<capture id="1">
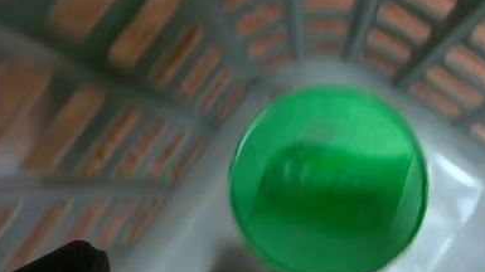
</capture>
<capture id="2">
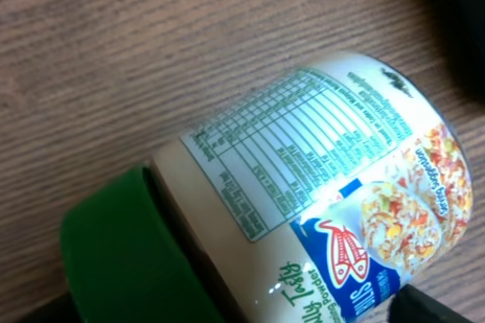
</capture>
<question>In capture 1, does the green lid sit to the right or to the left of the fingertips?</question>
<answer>right</answer>
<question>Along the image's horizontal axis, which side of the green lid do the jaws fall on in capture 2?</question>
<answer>right</answer>
